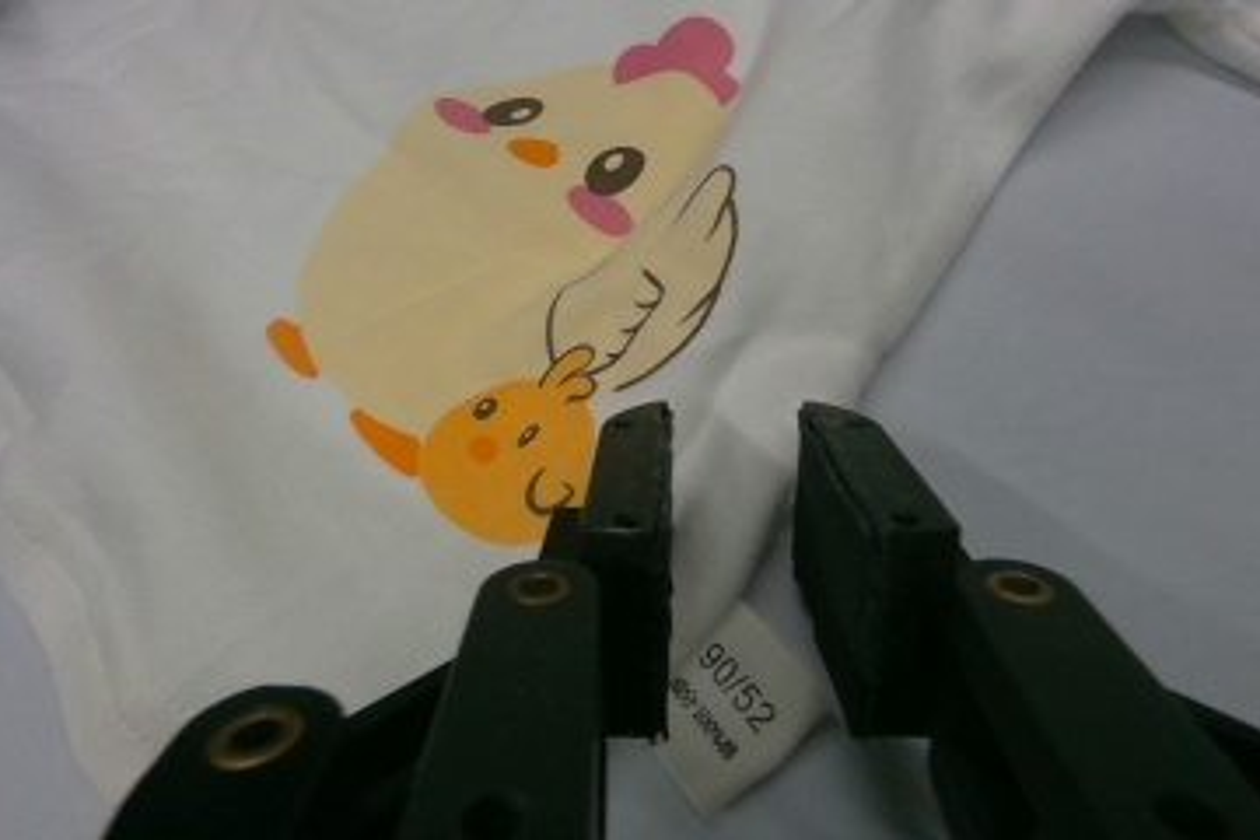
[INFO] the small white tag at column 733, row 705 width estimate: 2.1 centimetres
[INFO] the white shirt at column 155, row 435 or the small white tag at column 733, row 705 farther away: the white shirt
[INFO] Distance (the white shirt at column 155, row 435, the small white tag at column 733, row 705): 10.7 centimetres
